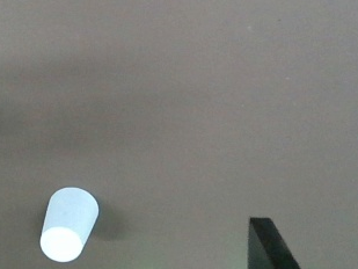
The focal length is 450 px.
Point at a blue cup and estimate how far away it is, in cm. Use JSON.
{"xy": [69, 224], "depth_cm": 58.5}
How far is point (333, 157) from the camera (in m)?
0.622
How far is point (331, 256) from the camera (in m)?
0.679
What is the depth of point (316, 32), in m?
0.565
